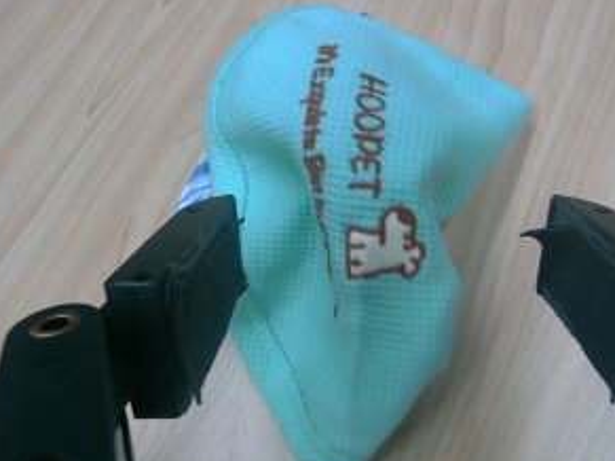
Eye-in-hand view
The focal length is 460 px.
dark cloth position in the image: no dark cloth in this image
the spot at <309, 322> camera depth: 17.3 cm
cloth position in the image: <356, 242>
